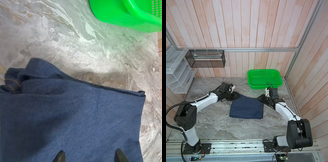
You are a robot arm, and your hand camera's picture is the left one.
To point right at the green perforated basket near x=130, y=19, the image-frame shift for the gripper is up.
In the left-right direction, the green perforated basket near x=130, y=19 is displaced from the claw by 92 millimeters right.
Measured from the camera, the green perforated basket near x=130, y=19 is 232 millimeters away.
